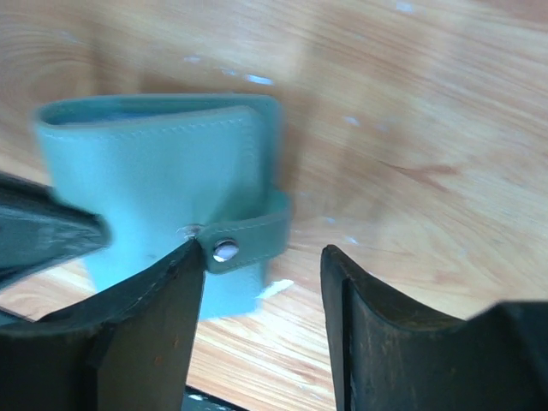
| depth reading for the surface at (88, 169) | 12.4 cm |
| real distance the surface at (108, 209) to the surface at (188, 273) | 4.1 cm |
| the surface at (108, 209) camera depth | 13.4 cm |
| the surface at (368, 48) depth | 12.4 cm |
